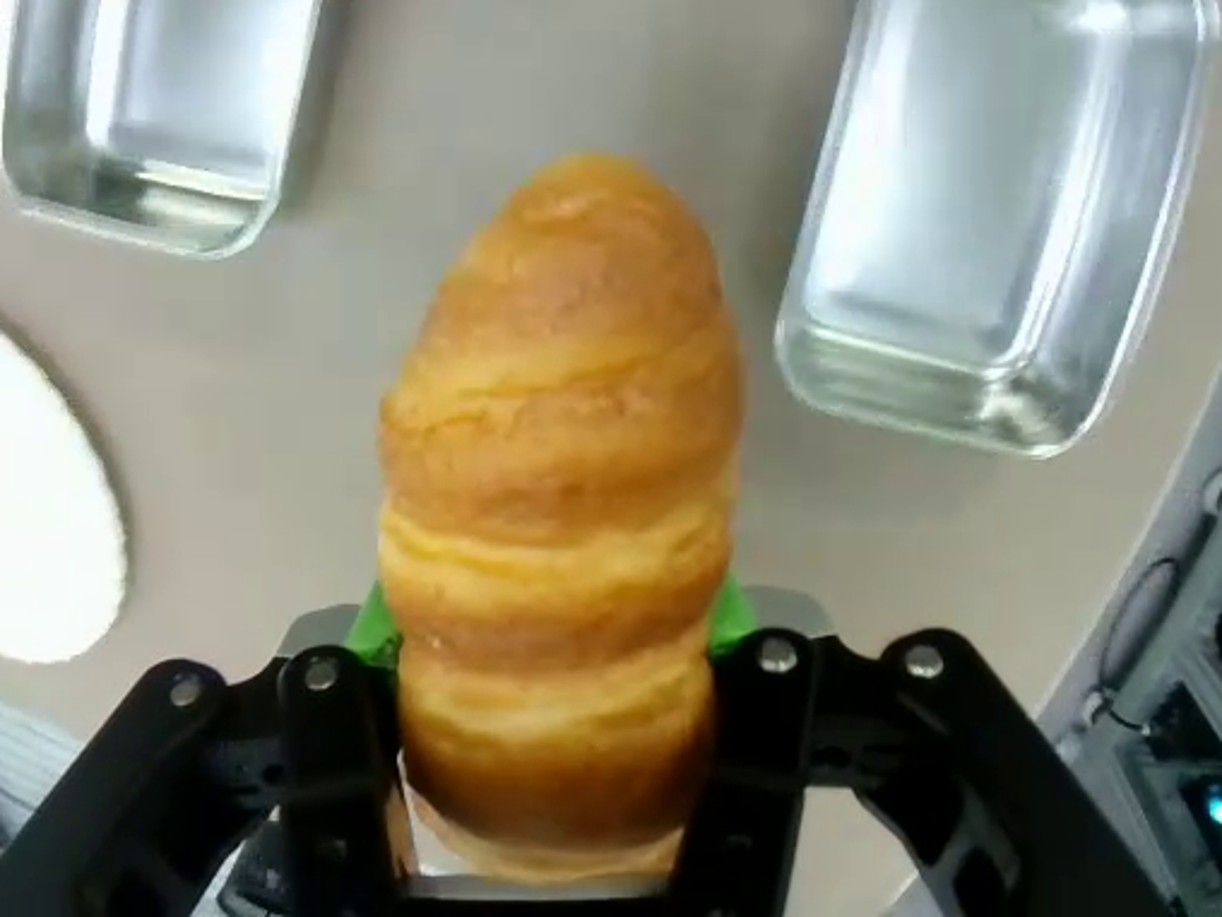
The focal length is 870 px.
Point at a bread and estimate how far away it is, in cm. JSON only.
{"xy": [561, 412], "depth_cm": 9.1}
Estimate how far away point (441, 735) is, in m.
0.095
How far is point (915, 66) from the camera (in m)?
0.277
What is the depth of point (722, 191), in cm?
30.8
